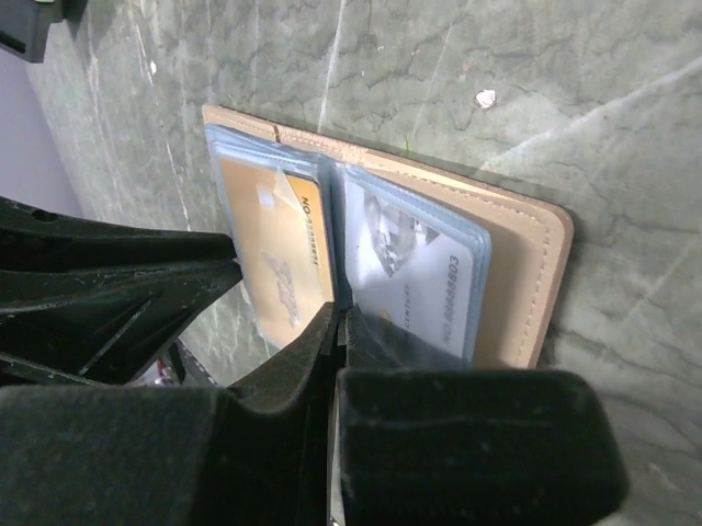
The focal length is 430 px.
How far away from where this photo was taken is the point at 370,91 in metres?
0.113

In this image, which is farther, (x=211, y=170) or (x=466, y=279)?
(x=211, y=170)

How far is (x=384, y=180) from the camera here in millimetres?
113

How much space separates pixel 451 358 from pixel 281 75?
104 mm

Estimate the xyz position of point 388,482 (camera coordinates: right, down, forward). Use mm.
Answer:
(2, 15, 29)

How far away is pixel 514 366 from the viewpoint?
0.101 meters

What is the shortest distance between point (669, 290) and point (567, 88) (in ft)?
0.133

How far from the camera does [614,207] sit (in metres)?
0.078

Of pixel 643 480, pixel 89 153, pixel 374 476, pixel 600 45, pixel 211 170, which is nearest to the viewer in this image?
pixel 374 476

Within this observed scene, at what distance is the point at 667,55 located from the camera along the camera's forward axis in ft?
0.212

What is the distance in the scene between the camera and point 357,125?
122 millimetres

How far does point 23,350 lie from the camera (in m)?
0.166

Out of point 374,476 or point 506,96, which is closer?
point 374,476

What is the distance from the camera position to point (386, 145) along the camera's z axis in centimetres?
11.6

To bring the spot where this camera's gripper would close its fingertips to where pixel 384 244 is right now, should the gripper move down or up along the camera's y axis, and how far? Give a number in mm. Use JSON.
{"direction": "up", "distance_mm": 21}

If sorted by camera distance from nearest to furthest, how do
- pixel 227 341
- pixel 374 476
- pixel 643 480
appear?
pixel 374 476 → pixel 643 480 → pixel 227 341

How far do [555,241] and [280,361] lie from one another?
0.061 meters

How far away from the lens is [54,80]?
0.445m

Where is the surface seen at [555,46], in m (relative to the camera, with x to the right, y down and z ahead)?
(0.035, -0.038, 0.076)

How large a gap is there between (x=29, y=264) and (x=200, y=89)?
10.4cm

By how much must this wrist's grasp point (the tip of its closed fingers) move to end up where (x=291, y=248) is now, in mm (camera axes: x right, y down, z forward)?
(-22, -21, 7)

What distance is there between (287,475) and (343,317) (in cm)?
7.3

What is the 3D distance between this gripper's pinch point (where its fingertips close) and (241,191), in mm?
61

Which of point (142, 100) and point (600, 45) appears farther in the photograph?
point (142, 100)

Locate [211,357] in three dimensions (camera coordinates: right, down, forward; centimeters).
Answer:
(-12.3, 8.1, 35.8)

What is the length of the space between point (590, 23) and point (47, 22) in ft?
1.092

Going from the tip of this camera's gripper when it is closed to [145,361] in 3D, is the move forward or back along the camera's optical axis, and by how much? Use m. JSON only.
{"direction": "forward", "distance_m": 0.050}
